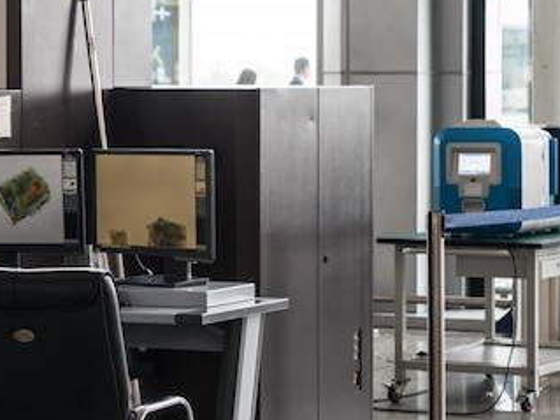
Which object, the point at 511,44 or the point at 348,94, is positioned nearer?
the point at 348,94

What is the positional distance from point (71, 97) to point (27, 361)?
2.53 metres

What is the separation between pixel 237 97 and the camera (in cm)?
840

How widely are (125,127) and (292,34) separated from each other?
26.2ft

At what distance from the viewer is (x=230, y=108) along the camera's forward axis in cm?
842

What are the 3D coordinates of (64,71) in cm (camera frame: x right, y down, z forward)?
(-67, -43, 812)

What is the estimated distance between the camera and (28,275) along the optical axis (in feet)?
18.7

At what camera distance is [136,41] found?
8790 mm

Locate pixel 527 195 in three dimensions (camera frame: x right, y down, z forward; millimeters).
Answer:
(1053, -59, 11203)

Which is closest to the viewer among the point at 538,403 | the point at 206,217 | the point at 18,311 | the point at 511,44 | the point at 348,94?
the point at 18,311

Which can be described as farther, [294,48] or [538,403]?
[294,48]

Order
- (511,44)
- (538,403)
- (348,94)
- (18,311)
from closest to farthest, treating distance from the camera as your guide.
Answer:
(18,311), (348,94), (538,403), (511,44)

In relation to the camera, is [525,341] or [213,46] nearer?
[525,341]

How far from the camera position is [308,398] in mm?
8953

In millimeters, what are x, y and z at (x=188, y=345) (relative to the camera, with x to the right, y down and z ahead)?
(-253, 375, 7273)

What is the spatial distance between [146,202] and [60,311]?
168cm

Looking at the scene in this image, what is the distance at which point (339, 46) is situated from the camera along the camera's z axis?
15.5 metres

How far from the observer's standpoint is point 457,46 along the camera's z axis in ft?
51.3

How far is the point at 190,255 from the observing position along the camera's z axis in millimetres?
7289

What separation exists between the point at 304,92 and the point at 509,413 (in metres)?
2.49

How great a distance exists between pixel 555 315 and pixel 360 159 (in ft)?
11.1

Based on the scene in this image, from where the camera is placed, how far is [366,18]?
50.5 ft

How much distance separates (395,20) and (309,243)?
6522mm
